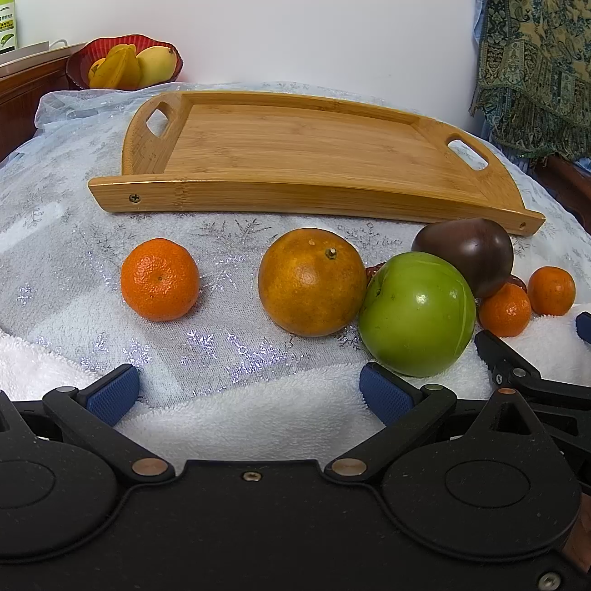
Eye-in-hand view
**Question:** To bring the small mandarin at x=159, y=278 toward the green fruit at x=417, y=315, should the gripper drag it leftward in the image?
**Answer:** no

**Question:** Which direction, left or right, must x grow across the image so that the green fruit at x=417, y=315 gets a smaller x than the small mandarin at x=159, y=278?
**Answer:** left

